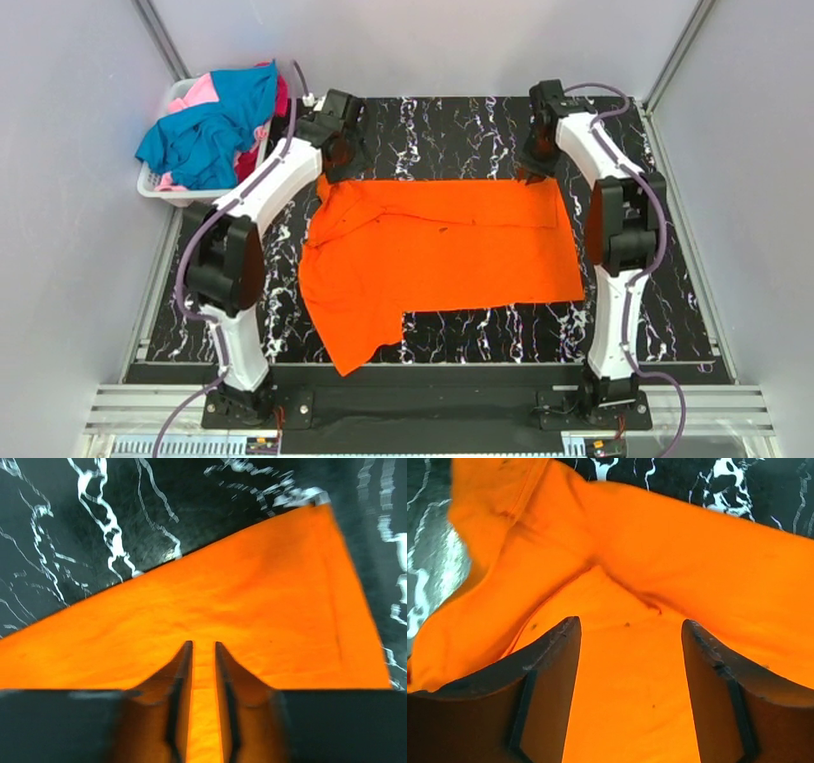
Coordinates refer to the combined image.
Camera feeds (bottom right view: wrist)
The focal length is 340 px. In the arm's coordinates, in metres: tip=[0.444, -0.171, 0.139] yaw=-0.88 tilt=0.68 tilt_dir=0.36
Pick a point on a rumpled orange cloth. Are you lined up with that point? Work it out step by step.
Rumpled orange cloth: pixel (747, 589)
Going straight down, the gripper lands at: (595, 576)
Offset right in the image ~ 0.135 m
Offset up in the image ~ -0.019 m
Image right, in the arm's axes = (cos(yaw), sin(yaw)) = (cos(-0.88), sin(-0.88)) = (0.637, -0.771)
Image up, in the arm's axes = (-sin(yaw), cos(yaw)) = (0.771, 0.637)
Move = offset right * image right + offset up * image up = 0.135 * (0.637, -0.771) + (-0.019) * (0.771, 0.637) = (0.071, -0.116) m
Target = tip + move = (0.444, -0.171) + (0.071, -0.116) = (0.515, -0.287) m
Distance to move = sqrt(0.071**2 + (-0.116)**2) = 0.136 m
Lined up (within 0.02 m)? 0.136 >= 0.02, so no
